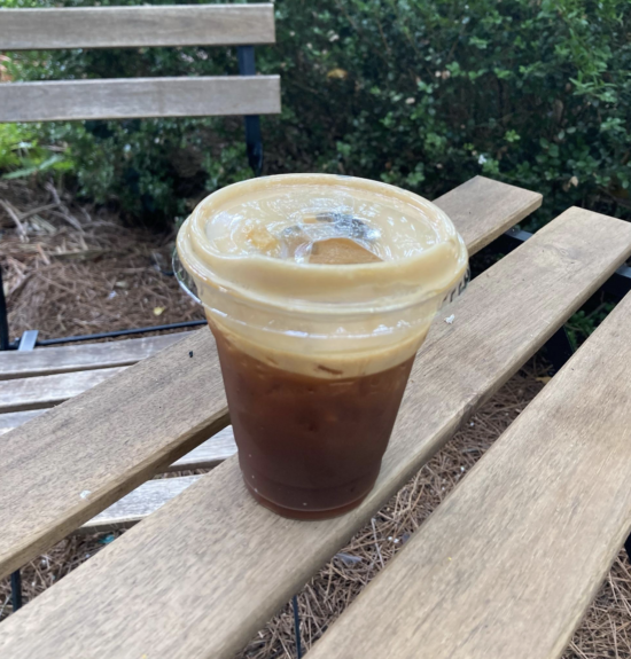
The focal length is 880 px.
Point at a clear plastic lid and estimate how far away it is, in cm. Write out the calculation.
Position in the image: (322, 243)
Endpoints: (180, 234), (465, 250)
Apparent size = sqrt((465 - 180)^2 + (250 - 234)^2) = 285 px
Actual size ≈ 9.9 cm
Depth = focal length * actual size / apparent size = 880 * 9.9 / 285 = 30.6 cm
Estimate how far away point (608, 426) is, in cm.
40.1
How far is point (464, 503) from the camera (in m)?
0.36
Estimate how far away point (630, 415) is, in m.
0.41
